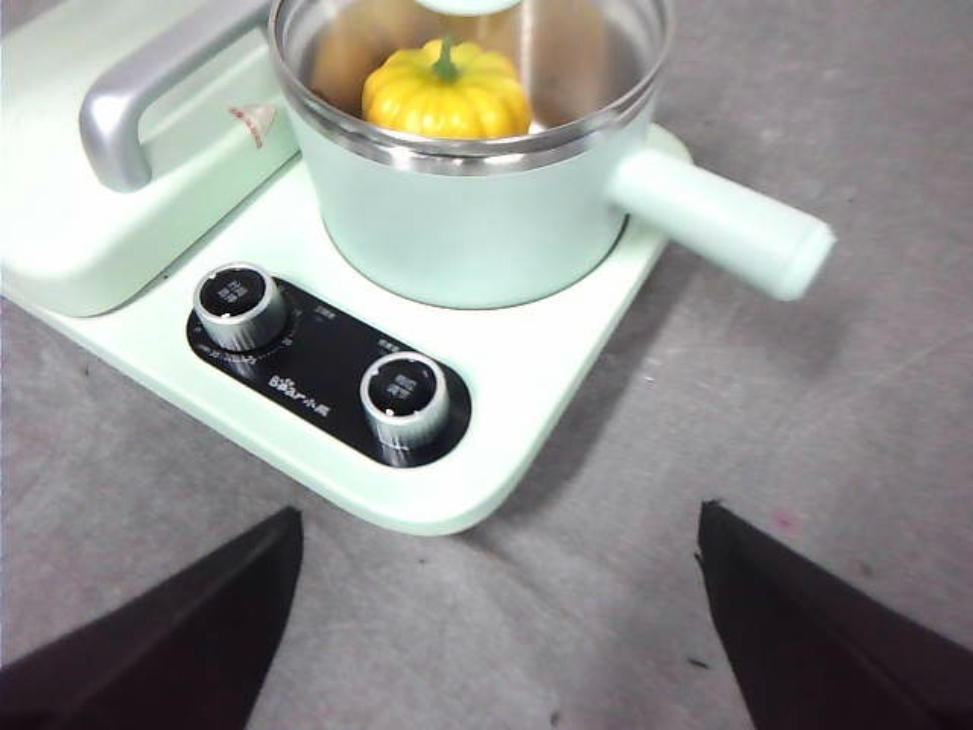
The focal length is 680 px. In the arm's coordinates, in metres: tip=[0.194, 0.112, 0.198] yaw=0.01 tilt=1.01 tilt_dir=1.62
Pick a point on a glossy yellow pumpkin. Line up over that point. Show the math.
Glossy yellow pumpkin: pixel (437, 90)
Spot straight below the gripper: (521, 714)
Error right in the image: about -0.032 m
Error up in the image: about 0.234 m
Image right, in the arm's axes = (cos(yaw), sin(yaw)) = (cos(0.01), sin(0.01)) = (1.000, 0.010)
Image up, in the arm's axes = (-sin(yaw), cos(yaw)) = (-0.010, 1.000)
Move = error right * image right + error up * image up = -0.032 * (1.000, 0.010) + 0.234 * (-0.010, 1.000) = (-0.034, 0.234) m
New position = tip + move = (0.194, 0.112) + (-0.034, 0.234) = (0.160, 0.346) m
Distance to move = sqrt((-0.034)^2 + 0.234^2) = 0.236 m
Lined up before moving (within 0.02 m)? 0.236 >= 0.02, so no
